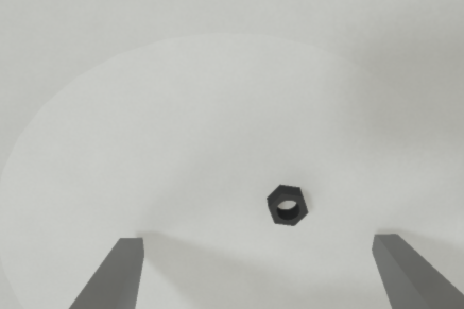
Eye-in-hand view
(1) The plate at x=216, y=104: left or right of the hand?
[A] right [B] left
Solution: B
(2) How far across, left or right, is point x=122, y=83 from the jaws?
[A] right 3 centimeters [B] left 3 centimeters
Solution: B
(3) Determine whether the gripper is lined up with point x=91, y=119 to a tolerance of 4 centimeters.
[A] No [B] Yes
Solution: A
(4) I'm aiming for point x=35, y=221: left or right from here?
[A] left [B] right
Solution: A
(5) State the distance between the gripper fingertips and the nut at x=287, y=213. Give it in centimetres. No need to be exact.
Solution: 1 centimeter
